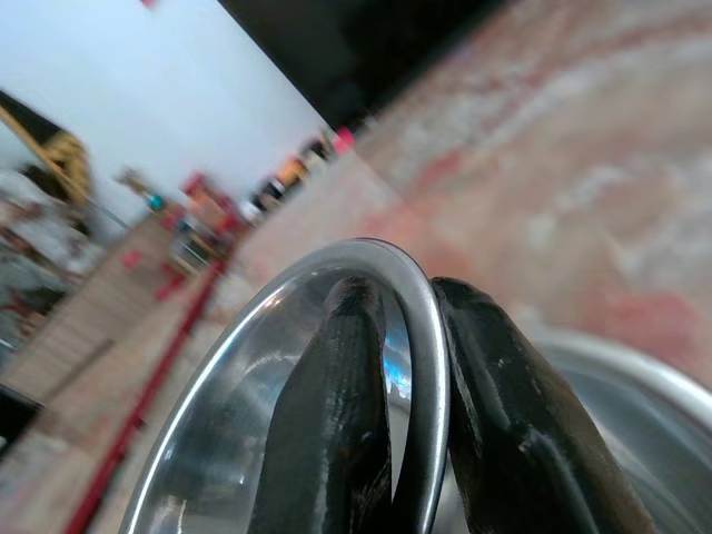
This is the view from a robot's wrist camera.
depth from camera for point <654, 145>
0.250 m
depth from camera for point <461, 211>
0.356 m
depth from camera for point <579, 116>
0.326 m
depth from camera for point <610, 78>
0.331 m
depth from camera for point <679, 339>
0.168 m
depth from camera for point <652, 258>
0.202 m
